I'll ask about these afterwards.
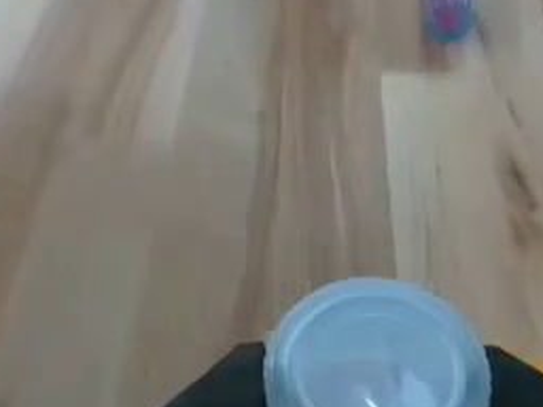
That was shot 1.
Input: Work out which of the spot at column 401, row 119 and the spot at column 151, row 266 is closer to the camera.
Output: the spot at column 151, row 266
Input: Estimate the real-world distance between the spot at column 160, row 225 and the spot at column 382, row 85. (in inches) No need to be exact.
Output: 5 inches
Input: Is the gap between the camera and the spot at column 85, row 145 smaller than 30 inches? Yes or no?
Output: yes
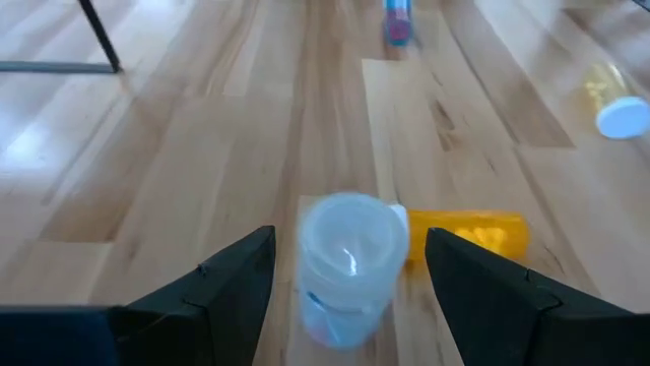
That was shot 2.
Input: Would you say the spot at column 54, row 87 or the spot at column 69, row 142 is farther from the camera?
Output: the spot at column 54, row 87
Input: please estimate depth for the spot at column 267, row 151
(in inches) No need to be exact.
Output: 8 inches
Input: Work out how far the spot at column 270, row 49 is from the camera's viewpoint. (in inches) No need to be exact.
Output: 11 inches
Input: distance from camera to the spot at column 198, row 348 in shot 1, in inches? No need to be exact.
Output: 9 inches
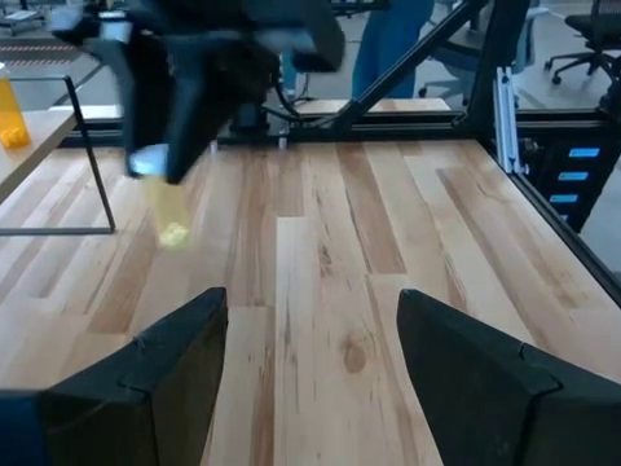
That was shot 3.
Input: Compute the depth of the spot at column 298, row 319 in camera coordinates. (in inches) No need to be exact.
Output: 15 inches
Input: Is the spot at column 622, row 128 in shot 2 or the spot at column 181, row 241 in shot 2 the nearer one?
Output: the spot at column 181, row 241 in shot 2
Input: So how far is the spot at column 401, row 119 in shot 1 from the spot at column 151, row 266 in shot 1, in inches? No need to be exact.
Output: 5 inches
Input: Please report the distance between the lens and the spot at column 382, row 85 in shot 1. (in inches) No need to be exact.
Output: 12 inches
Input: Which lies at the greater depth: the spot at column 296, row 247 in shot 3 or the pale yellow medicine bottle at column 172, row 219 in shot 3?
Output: the spot at column 296, row 247 in shot 3
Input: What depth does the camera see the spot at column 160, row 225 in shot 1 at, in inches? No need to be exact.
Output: 10 inches
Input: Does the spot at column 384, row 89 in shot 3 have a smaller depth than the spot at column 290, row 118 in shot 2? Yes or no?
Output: no
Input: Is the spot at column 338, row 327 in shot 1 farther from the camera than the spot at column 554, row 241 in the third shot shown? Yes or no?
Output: no
